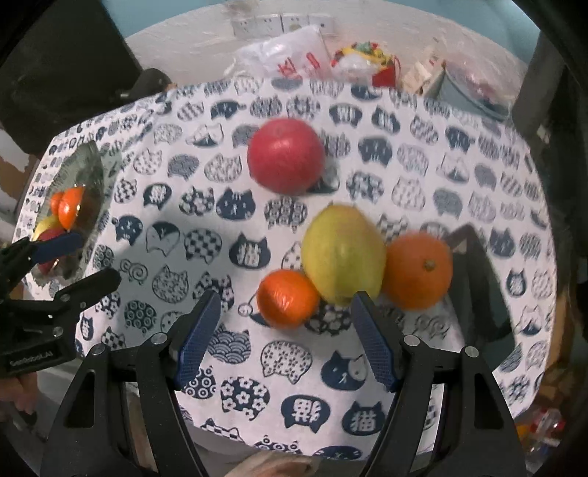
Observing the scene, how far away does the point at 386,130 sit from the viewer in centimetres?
22.1

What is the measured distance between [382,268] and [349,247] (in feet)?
0.089

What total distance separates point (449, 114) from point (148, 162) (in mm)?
393

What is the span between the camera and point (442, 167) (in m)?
0.208

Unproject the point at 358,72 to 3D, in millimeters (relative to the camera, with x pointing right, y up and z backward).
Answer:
(178, 395, -416)

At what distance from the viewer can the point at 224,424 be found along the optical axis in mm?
136

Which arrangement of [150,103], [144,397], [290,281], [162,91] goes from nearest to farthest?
[144,397] < [290,281] < [150,103] < [162,91]

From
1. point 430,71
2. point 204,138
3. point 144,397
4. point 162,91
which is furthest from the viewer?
point 162,91

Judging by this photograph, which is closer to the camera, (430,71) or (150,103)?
(150,103)

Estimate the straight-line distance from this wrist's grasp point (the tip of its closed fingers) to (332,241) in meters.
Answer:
0.047

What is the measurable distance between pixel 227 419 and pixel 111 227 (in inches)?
9.37

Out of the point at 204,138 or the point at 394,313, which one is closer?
the point at 394,313

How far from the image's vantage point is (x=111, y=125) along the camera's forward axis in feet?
0.971

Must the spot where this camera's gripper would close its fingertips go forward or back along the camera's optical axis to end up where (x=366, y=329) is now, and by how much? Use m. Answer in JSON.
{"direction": "back", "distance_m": 0.039}

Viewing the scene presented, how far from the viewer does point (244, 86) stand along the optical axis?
0.250 meters

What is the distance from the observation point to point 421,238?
15.1cm

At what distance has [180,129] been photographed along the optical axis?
250 mm

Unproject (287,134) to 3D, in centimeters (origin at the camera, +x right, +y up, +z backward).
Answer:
(0.3, 8.4, -17.1)

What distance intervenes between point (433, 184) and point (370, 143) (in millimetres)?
84

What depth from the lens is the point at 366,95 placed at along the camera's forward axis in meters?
0.225

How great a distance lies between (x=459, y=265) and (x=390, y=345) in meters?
0.168

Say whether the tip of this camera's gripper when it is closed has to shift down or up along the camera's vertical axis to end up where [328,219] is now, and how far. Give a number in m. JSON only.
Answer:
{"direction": "up", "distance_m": 0.048}

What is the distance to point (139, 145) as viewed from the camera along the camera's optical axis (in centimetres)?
23.8

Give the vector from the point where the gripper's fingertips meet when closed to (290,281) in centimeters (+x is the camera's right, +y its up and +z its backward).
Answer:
(0.3, 0.5, -2.9)

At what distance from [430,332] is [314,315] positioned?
0.114m

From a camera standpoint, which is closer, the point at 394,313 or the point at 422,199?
the point at 394,313

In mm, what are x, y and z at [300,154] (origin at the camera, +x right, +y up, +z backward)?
(13, 66, -171)
